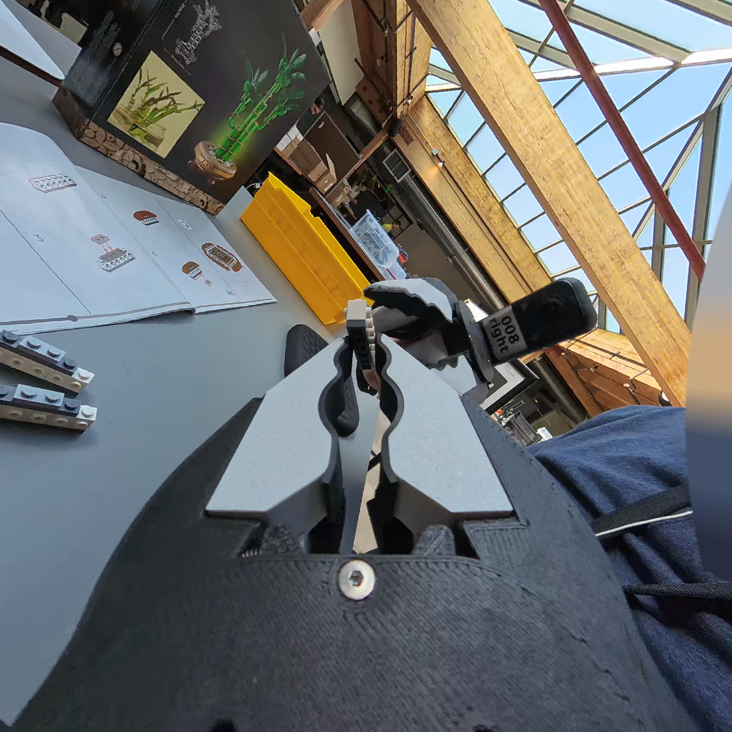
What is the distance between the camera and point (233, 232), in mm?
520 millimetres
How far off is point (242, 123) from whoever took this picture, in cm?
40.5 centimetres
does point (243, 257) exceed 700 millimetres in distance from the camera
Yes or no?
No
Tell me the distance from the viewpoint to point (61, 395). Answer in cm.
14.7 centimetres
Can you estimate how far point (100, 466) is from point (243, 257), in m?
0.408 metres
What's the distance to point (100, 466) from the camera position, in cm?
16.0 centimetres
